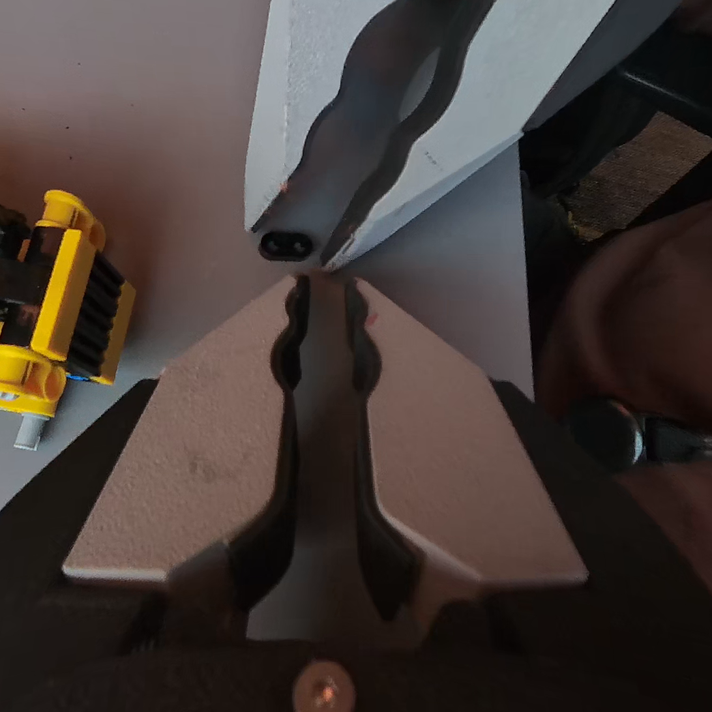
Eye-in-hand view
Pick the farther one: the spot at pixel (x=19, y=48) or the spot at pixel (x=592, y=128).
spot at pixel (x=592, y=128)
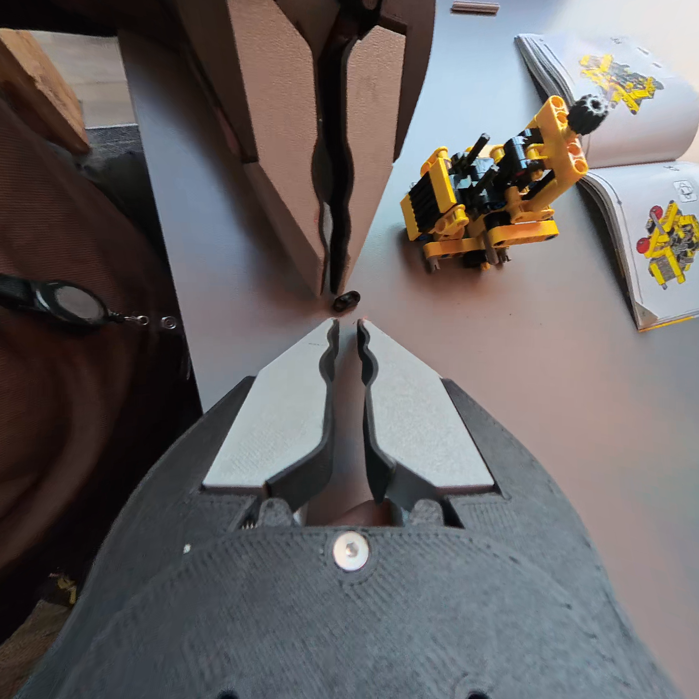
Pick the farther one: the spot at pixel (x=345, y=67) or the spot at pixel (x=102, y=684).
spot at pixel (x=345, y=67)
